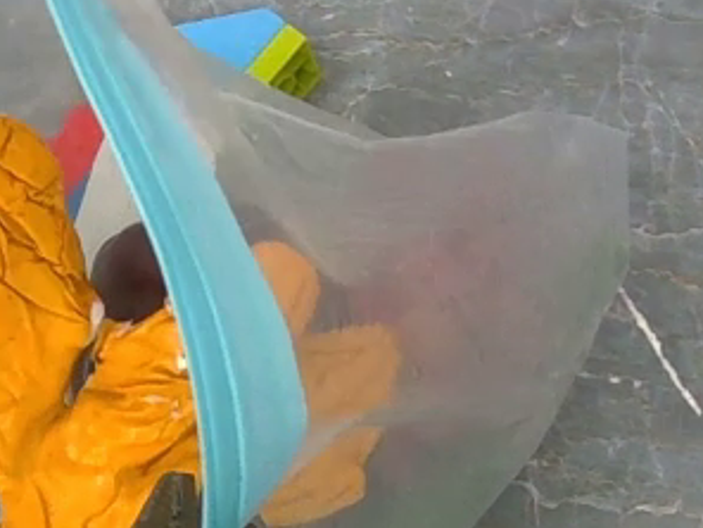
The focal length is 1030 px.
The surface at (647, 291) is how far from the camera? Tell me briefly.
Measured from the camera, the surface at (647, 291) is 35.5 cm away.

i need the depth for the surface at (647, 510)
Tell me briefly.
In this image, the depth of the surface at (647, 510) is roughly 33.7 cm.

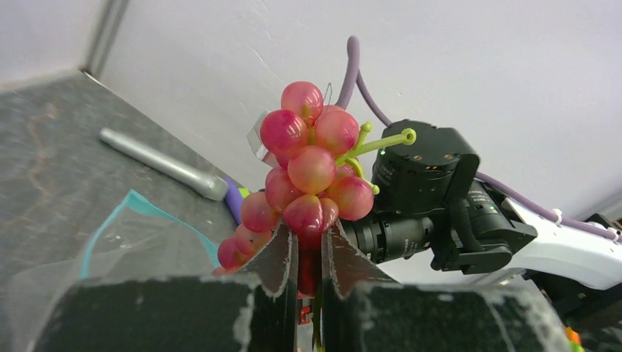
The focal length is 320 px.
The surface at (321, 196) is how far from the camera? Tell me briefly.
Measured from the camera, the surface at (321, 196) is 13.0 cm away.

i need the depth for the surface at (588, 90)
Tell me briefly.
In this image, the depth of the surface at (588, 90) is roughly 57.3 cm.

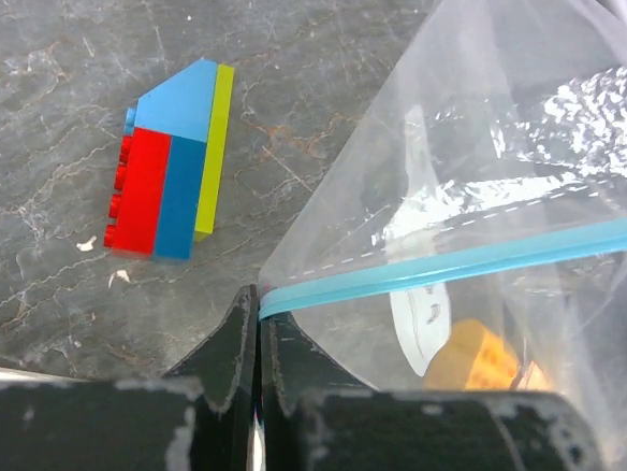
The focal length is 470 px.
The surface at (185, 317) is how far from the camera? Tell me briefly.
Measured from the camera, the surface at (185, 317) is 25.6 cm away.

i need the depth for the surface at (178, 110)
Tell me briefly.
In this image, the depth of the surface at (178, 110) is roughly 24.1 cm.

